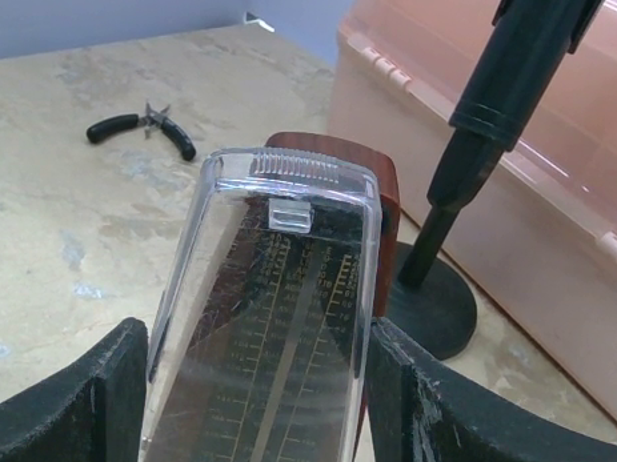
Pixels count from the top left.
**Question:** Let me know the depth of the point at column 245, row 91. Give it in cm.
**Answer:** 63.2 cm

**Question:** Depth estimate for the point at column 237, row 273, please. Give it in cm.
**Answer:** 12.1 cm

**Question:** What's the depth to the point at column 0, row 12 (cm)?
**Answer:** 58.2 cm

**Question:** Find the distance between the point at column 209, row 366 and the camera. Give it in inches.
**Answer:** 5.1 in

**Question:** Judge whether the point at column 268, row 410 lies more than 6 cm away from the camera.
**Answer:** Yes

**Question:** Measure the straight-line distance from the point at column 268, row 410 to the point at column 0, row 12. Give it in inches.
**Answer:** 23.9 in

